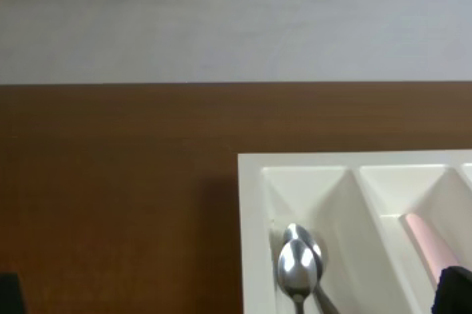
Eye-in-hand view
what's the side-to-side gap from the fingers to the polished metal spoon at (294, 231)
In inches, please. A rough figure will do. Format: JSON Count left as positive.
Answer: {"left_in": -2}
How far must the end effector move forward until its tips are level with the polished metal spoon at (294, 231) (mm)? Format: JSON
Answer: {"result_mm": 180}
